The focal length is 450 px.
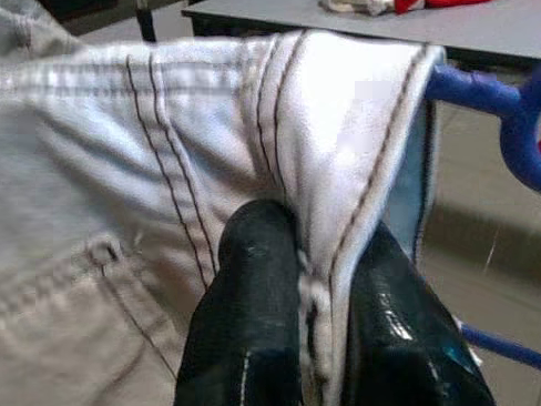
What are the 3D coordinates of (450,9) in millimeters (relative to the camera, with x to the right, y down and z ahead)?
(331, -356, 812)

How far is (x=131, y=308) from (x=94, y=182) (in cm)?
3.7

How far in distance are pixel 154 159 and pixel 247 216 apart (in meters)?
0.04

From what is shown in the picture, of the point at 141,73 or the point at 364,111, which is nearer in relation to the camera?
the point at 364,111

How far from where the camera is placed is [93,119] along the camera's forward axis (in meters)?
0.11

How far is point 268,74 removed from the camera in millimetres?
89

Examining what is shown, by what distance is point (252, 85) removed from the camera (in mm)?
92

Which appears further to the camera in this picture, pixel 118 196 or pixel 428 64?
pixel 118 196

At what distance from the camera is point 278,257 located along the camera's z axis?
0.219 feet

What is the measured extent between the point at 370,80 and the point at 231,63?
1.31 inches

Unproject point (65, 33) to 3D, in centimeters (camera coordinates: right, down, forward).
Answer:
(-29.9, -24.7, 64.6)

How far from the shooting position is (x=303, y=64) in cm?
8.4

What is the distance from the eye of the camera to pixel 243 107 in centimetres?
9.5

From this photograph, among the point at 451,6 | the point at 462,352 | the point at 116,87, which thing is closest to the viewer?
the point at 462,352

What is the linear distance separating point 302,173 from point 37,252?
0.09m

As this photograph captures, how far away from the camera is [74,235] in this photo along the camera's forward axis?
12.3 centimetres

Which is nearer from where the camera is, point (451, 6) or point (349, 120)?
point (349, 120)

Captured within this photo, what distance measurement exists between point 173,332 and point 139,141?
0.176 ft

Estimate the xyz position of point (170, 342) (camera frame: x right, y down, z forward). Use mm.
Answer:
(-28, 38, 125)

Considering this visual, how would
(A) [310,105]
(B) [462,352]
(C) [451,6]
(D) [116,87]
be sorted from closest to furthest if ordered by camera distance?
(B) [462,352] < (A) [310,105] < (D) [116,87] < (C) [451,6]

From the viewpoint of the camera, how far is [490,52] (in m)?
0.66

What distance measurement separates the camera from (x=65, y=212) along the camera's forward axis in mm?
125

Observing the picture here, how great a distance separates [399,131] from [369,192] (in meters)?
0.01
